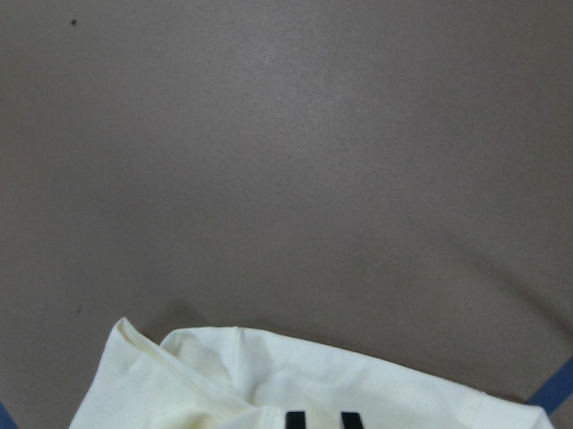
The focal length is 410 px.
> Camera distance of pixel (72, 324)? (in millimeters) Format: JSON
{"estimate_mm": 231}
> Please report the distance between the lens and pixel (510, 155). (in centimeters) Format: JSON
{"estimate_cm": 19.3}
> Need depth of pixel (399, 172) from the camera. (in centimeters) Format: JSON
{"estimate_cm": 20.3}
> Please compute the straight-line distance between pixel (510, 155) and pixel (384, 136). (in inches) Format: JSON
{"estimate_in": 2.3}
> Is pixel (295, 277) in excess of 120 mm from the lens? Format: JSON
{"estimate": true}
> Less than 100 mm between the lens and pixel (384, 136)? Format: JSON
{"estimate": false}
